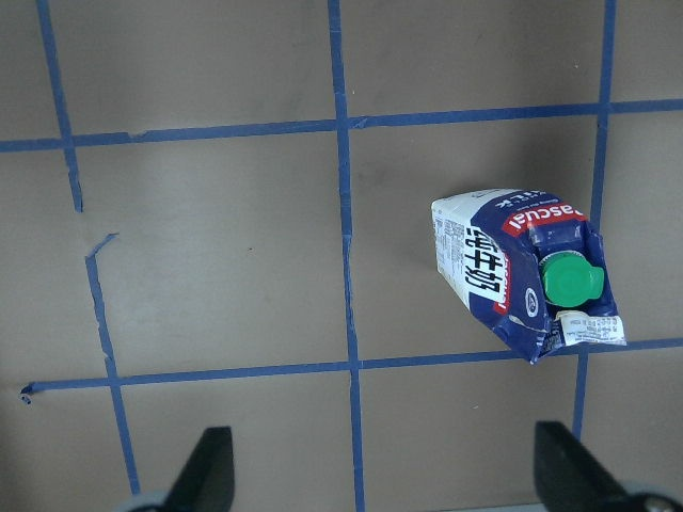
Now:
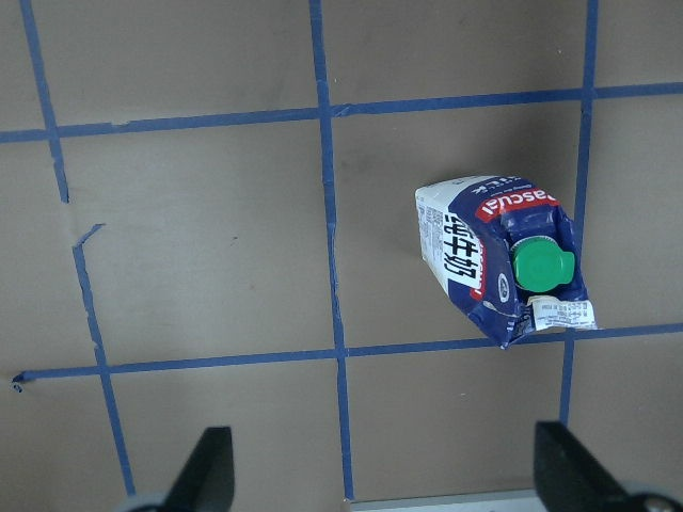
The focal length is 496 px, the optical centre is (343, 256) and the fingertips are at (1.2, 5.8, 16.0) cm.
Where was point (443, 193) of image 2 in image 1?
[463, 206]
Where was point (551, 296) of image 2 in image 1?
[579, 311]
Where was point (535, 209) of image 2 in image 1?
[563, 224]
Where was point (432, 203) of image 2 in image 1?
[451, 216]
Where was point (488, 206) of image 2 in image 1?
[515, 220]
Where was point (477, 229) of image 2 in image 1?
[503, 243]
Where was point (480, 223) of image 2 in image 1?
[507, 237]
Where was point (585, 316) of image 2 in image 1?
[615, 331]
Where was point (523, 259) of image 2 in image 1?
[553, 274]
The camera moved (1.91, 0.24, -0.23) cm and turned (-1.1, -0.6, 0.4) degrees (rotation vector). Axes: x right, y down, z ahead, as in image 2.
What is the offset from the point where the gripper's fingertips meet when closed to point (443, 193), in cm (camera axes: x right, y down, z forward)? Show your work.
Same point in image 1: (463, 206)
Lens distortion: small
Corrected for the turn = (463, 206) rotated by (1.1, 0.6, -0.4) degrees = (468, 195)
Disparity in x = 468 - 443 = 25 px
Pixels from centre = 468 - 343 = 125 px
Depth = (focal length * move right - pixels from centre * move ahead) / disparity = (496 * 1.91 - 125 * (-0.23)) / 25 = (947.36 - (-28.75)) / 25 = 976.11 / 25 = 39.0 cm
Right of the camera = (x - centre x) * depth / focal length = (443 - 343) * 39.0 / 496 = 7.9 cm
Down from the camera = (y - centre y) * depth / focal length = (193 - 256) * 39.0 / 496 = -5.0 cm
From the fingertips = (right, down, depth) - fingertips = (7.9, -5.0, 39.0) - (1.2, 5.8, 16.0) = (6.7, -10.8, 23.0) cm
Between the fingers? no
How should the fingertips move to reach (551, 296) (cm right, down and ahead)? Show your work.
Same point in image 1: (579, 311)
Lens distortion: small
Corrected for the turn = (579, 311) rotated by (1.1, 0.6, -0.4) degrees = (585, 300)
Disparity in x = 585 - 551 = 34 px
Pixels from centre = 585 - 343 = 242 px
Depth = (focal length * move right - pixels from centre * move ahead) / disparity = (496 * 1.91 - 242 * (-0.23)) / 34 = (947.36 - (-55.66)) / 34 = 1003.02 / 34 = 29.5 cm
Right of the camera = (x - centre x) * depth / focal length = (551 - 343) * 29.5 / 496 = 12.4 cm
Down from the camera = (y - centre y) * depth / focal length = (296 - 256) * 29.5 / 496 = 2.4 cm
From the fingertips = (right, down, depth) - fingertips = (12.4, 2.4, 29.5) - (1.2, 5.8, 16.0) = (11.2, -3.4, 13.5) cm
Between the fingers? no
